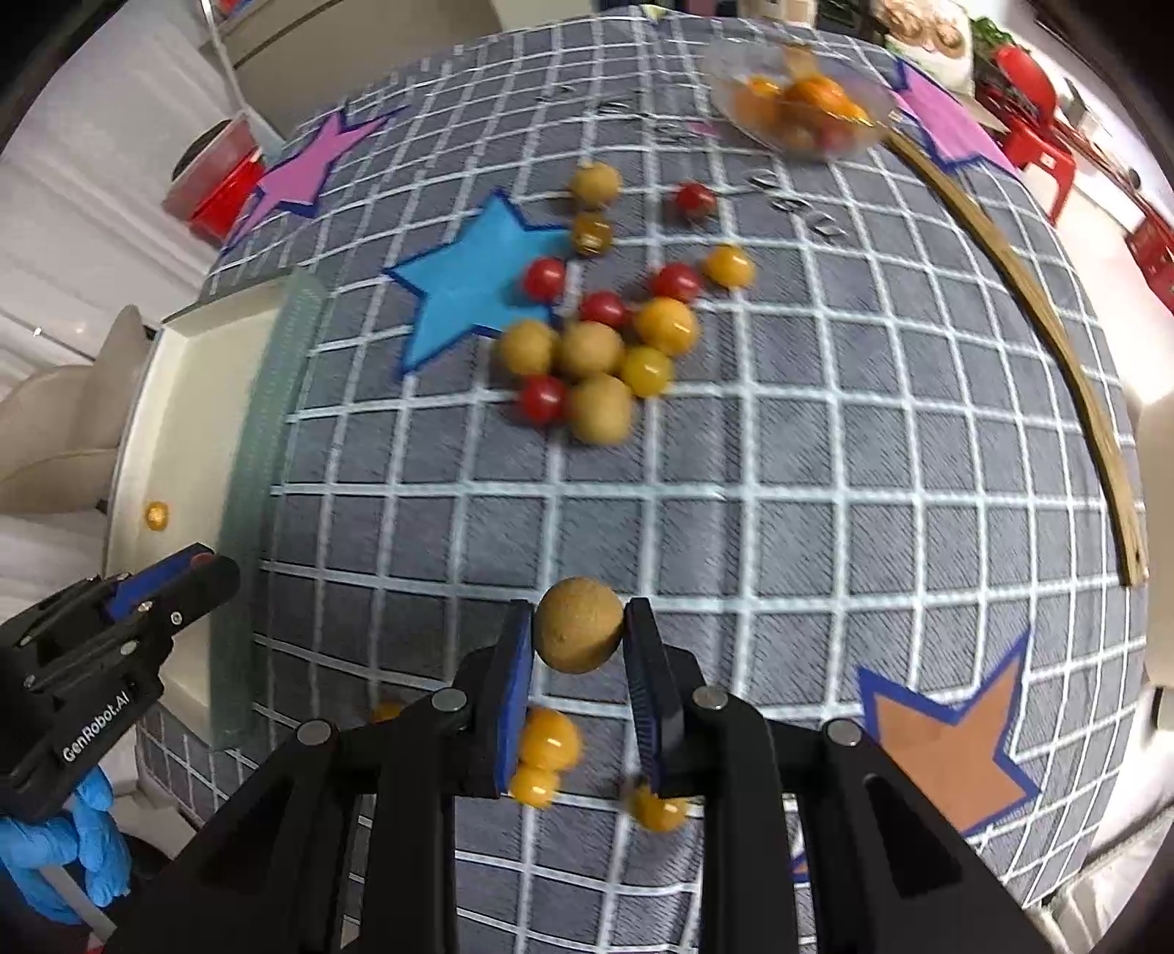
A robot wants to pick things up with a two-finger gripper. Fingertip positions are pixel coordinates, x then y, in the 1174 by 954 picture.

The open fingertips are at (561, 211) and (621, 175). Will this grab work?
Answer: Yes

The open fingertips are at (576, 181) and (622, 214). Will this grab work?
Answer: Yes

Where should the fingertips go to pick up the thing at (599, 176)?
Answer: [[552, 189], [646, 206]]

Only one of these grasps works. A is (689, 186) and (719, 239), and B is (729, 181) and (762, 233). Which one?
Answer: A

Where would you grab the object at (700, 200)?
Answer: [[655, 209], [735, 215]]

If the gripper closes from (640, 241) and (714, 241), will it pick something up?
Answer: No

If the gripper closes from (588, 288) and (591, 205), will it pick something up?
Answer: No

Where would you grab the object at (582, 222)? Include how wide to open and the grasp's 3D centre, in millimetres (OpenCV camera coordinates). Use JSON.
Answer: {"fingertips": [[551, 252], [635, 235]], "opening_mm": 43, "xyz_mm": [9, -127, 198]}

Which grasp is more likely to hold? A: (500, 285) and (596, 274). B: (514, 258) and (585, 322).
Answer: A

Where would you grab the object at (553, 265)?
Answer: [[489, 305], [608, 272]]

